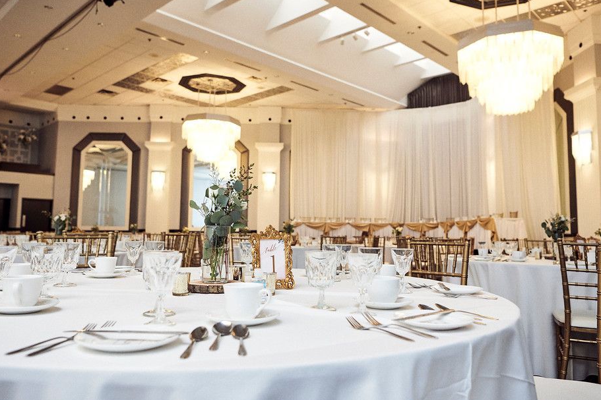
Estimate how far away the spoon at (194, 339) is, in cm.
100.4
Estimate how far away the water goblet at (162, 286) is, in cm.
118.9
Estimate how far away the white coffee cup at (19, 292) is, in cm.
126.3
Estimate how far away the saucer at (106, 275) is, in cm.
217.4
